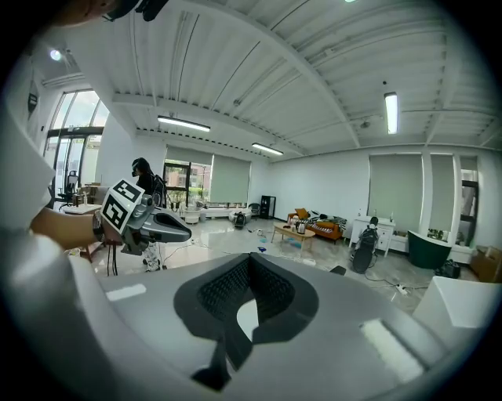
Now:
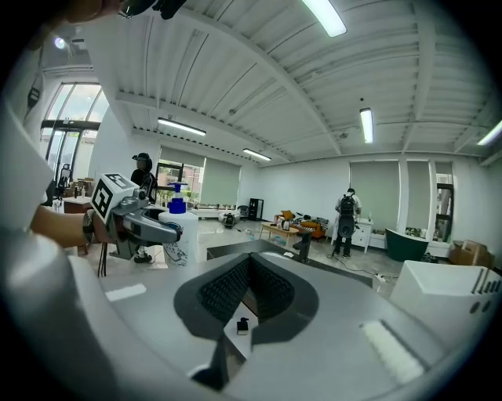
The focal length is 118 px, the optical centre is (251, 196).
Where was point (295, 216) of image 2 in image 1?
[310, 215]
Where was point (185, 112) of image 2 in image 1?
[186, 107]
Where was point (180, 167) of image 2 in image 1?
[187, 166]
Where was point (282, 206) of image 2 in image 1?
[296, 204]
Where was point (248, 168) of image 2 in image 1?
[258, 164]
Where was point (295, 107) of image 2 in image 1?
[308, 93]
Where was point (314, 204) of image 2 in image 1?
[331, 202]
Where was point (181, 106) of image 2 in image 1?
[181, 102]
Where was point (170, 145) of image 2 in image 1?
[176, 144]
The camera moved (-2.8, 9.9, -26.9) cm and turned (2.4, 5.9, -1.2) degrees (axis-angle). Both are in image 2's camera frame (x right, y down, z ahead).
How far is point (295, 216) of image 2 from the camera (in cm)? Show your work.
In image 1: (310, 215)
Lens distortion: small
Without the rotation = (310, 215) rotated by (-2.4, -5.9, 1.2) degrees = (295, 220)
Parallax in y = 220 - 216 = 4 px, too small to triangulate
Depth by eye ~ 405.9 cm
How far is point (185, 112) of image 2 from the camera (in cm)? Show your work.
In image 1: (186, 107)
Lens distortion: too large to triangulate
Depth by eye ~ 212.7 cm
